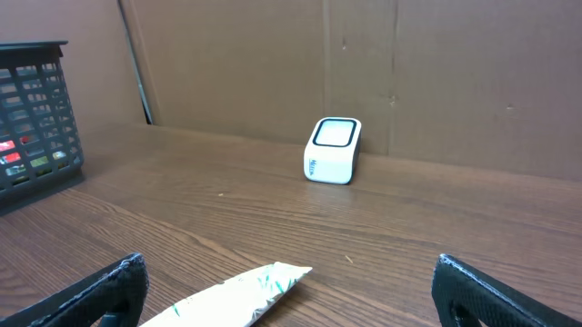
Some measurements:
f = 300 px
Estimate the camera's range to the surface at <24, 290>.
35.6 centimeters

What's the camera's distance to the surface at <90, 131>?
97.3 centimeters

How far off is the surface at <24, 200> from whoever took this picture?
54.4 centimeters

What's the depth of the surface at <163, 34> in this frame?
87.5 centimeters

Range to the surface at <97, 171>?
67.9 centimeters

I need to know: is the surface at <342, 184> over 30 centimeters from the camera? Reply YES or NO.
YES

